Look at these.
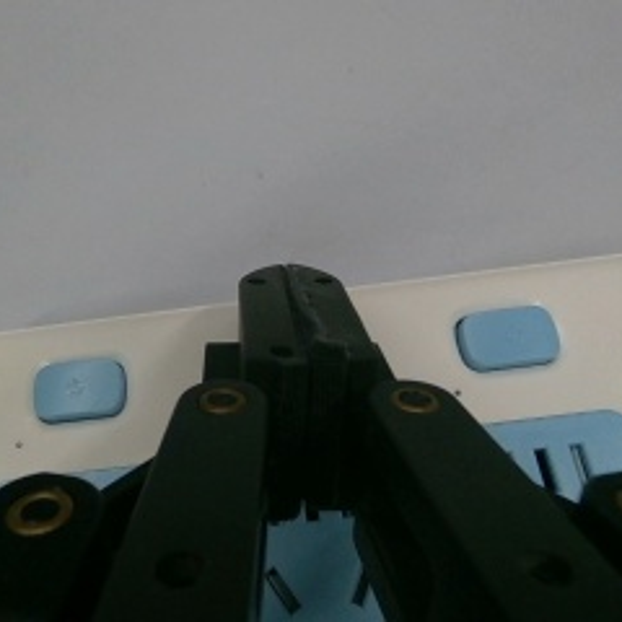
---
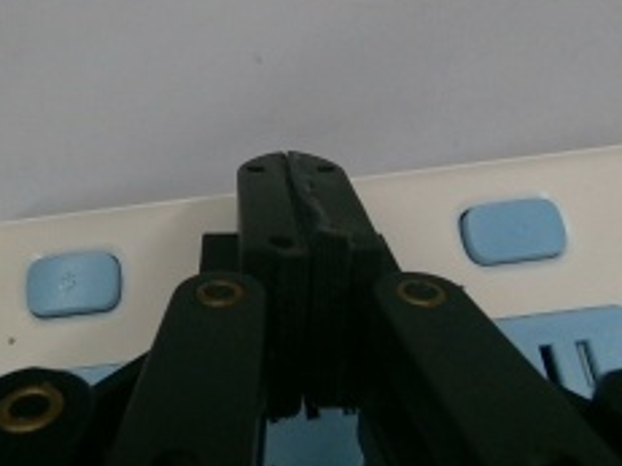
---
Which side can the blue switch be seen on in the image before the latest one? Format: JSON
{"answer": "right"}

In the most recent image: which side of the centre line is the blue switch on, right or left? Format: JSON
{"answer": "left"}

